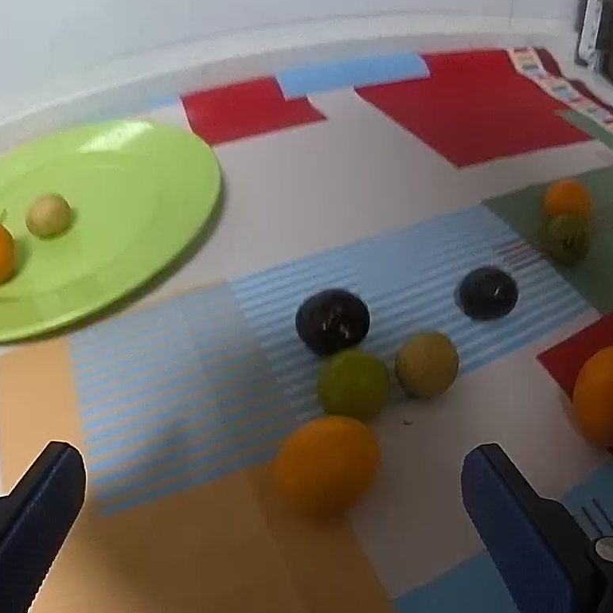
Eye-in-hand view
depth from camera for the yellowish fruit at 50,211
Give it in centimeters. 26.0 cm.
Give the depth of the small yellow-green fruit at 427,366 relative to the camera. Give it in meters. 0.178 m.
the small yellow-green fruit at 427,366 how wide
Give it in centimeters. 2.6 cm.
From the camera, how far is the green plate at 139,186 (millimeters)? 301 mm.
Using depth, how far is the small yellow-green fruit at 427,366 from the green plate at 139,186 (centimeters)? 21.5 cm.
